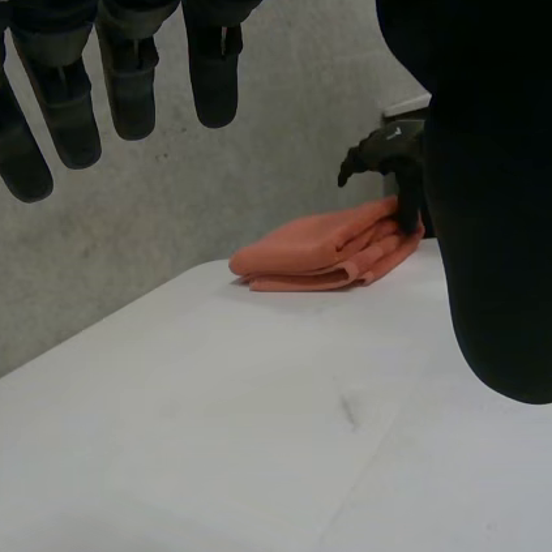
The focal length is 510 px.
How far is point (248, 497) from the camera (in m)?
0.324
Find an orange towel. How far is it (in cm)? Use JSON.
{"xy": [351, 247], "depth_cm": 61.3}
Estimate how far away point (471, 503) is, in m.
0.272
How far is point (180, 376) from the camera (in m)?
0.523
